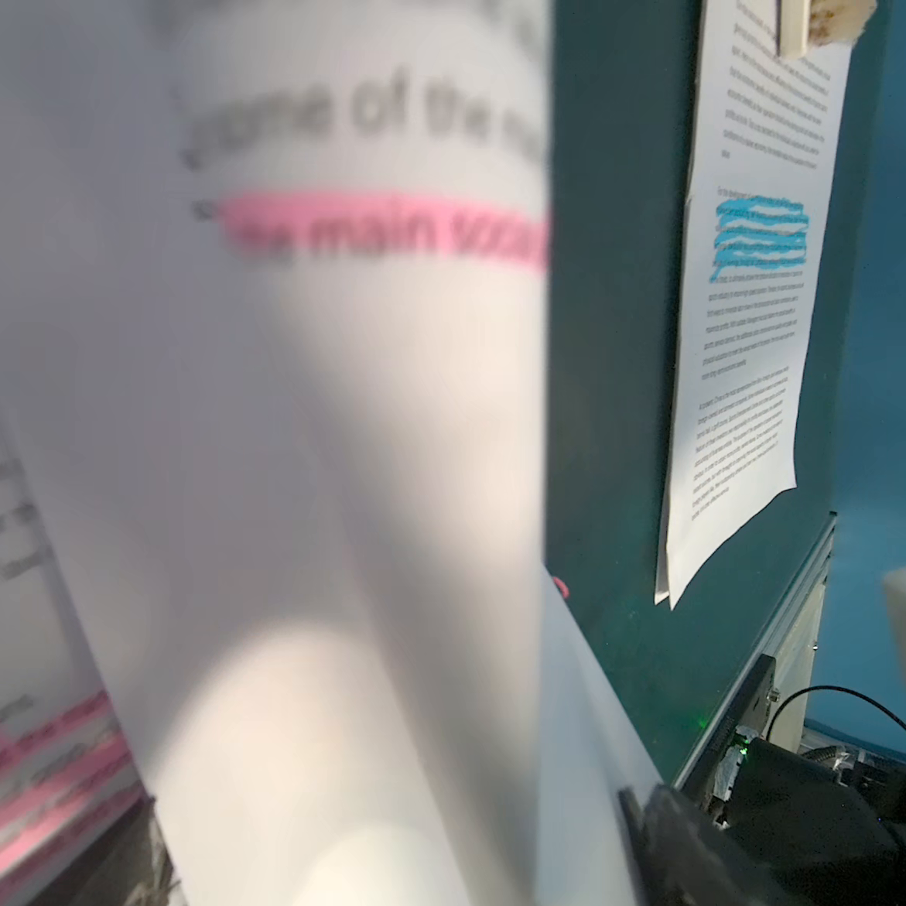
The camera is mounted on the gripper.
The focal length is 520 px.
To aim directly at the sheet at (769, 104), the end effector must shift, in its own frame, up.
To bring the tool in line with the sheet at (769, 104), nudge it right.
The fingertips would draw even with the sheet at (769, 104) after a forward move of 21.3 cm.
